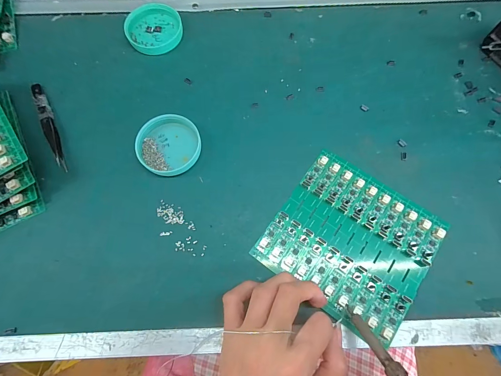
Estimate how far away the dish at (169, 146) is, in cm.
28.9
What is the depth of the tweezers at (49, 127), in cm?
30.1
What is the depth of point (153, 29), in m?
0.331
